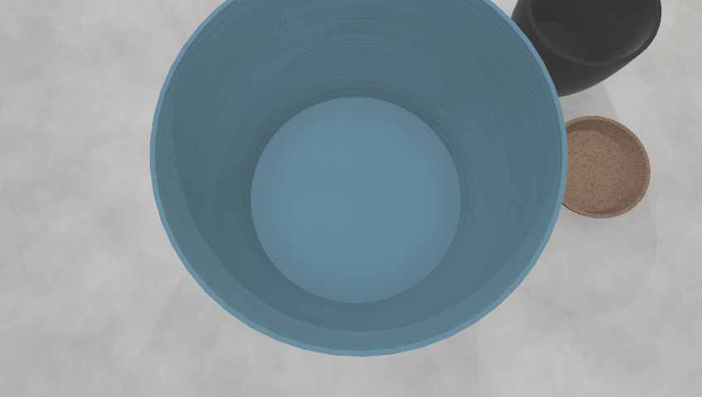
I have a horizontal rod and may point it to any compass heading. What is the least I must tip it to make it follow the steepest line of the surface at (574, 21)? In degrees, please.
73
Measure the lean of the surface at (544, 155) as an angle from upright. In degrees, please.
1
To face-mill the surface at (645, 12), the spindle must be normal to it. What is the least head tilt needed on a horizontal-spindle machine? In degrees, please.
1
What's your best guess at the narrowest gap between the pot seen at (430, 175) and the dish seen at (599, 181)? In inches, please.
2.6
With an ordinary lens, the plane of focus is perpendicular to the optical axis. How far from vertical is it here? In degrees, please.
79
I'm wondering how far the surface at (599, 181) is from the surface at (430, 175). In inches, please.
6.2
